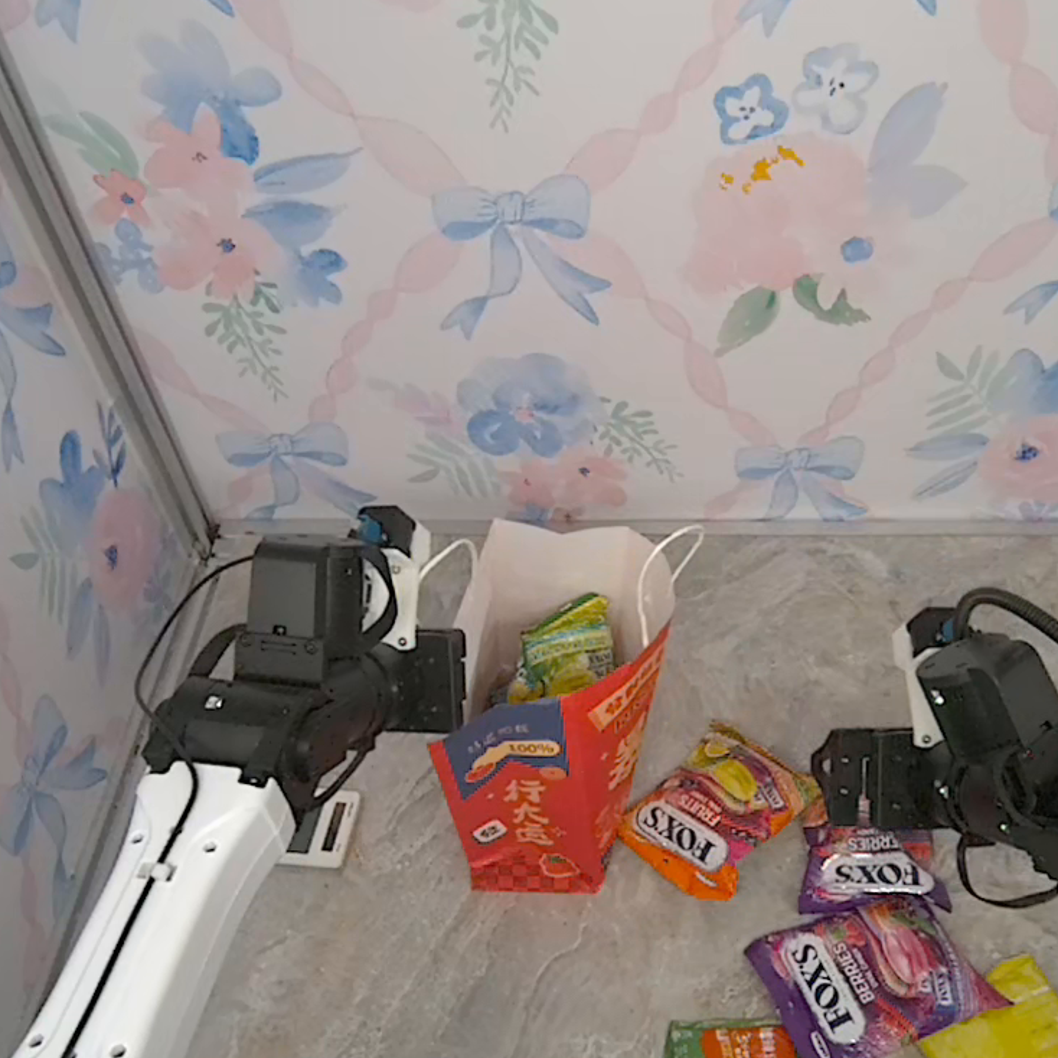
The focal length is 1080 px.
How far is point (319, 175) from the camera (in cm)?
95.3
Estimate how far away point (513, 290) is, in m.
1.05
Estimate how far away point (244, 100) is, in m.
0.90
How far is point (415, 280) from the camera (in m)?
1.03
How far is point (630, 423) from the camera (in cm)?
116.3
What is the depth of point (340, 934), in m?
0.93
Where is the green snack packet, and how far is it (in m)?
(570, 649), 0.916 m
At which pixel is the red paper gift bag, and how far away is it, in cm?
(567, 623), 90.9 cm
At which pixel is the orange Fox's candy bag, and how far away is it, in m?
(695, 825), 0.949 m
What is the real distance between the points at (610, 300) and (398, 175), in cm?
22.3
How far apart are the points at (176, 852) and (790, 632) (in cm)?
76.9
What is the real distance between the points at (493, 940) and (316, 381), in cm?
59.9
